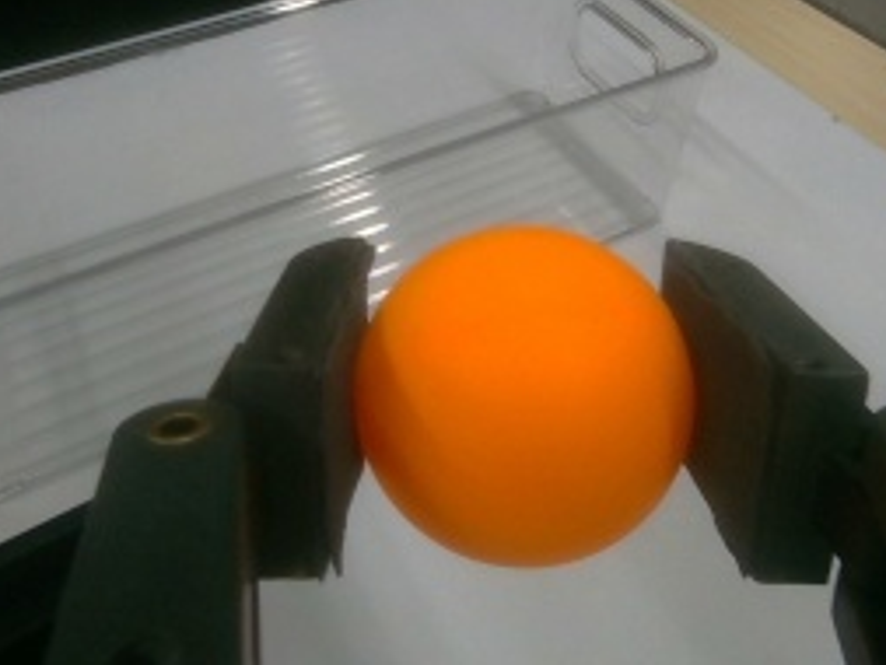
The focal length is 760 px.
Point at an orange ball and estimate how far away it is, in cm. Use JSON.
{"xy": [523, 369], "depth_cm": 7.3}
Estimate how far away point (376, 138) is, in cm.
32.1
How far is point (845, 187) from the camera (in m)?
0.304
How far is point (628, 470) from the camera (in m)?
0.075
